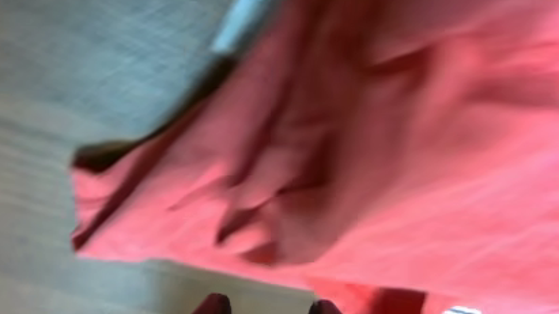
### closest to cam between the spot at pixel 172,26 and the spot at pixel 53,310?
the spot at pixel 172,26

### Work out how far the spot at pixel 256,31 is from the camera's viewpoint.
12.9 cm

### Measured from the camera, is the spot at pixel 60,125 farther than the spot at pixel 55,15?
yes

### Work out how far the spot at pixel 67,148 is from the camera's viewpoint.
15.7 cm

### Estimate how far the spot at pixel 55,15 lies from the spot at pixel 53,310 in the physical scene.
17.7 cm

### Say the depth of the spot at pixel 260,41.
12.6 cm

